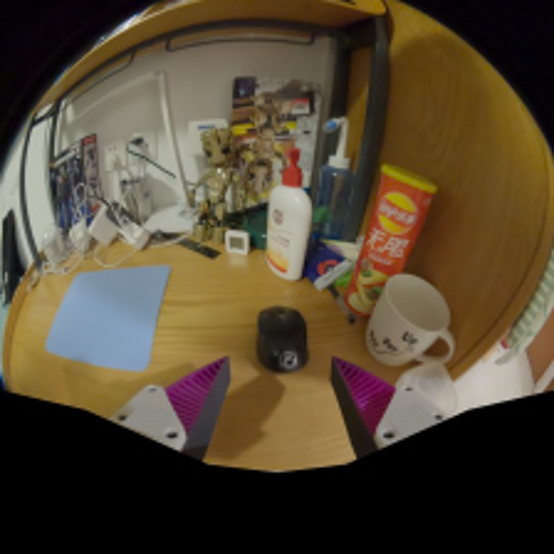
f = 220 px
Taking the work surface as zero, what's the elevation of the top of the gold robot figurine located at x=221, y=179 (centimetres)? Its top is 21.9 centimeters up.
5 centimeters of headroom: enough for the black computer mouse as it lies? Yes
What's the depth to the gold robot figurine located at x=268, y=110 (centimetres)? Roughly 35.7 centimeters from the viewpoint.
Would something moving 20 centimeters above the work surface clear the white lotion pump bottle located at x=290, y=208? Yes
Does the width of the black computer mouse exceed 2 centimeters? Yes
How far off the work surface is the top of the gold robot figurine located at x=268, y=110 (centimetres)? It reaches 30.3 centimeters.
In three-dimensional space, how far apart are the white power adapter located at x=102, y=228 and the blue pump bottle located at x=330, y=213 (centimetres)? Around 52.5 centimeters.
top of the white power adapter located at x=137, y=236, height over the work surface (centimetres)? It reaches 5.2 centimeters.
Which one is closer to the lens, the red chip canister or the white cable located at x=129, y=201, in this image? That's the red chip canister.
